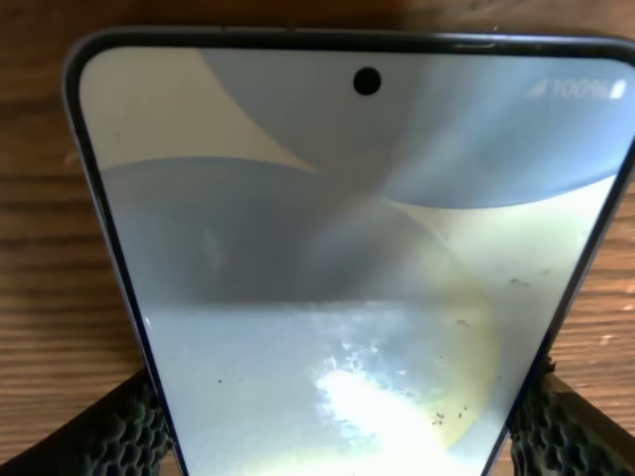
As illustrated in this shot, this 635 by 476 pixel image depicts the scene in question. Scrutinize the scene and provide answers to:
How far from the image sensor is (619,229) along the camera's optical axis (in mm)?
78

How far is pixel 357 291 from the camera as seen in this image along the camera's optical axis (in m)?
0.071

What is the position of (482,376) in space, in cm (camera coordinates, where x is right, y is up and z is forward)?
(3.2, -2.7, 8.2)

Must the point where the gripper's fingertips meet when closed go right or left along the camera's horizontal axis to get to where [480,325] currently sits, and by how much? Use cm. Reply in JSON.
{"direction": "right", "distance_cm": 2.8}

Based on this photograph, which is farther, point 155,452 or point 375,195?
point 155,452

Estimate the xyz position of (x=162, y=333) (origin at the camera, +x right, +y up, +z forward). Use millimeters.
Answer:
(-27, -17, 76)

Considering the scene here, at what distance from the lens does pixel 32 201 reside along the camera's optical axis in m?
0.071

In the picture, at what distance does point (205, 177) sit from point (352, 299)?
31mm

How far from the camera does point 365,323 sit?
0.074m

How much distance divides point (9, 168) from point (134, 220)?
0.074 ft

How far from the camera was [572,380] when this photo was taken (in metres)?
0.104

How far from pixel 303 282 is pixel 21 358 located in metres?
0.068

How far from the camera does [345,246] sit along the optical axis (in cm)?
6.6

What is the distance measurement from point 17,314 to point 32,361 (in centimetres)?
1.4

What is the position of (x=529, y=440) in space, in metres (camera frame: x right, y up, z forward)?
(0.041, -0.040, 0.083)

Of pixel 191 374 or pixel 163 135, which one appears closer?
pixel 163 135

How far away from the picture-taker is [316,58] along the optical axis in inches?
2.09

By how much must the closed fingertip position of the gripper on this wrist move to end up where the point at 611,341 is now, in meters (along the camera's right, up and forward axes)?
(0.067, 0.010, 0.001)

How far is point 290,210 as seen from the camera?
63mm

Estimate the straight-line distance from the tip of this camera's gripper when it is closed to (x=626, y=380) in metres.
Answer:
0.077

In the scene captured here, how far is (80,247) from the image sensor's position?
0.250ft

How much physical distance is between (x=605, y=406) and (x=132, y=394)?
11.5cm

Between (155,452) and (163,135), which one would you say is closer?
(163,135)

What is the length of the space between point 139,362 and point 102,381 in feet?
0.037
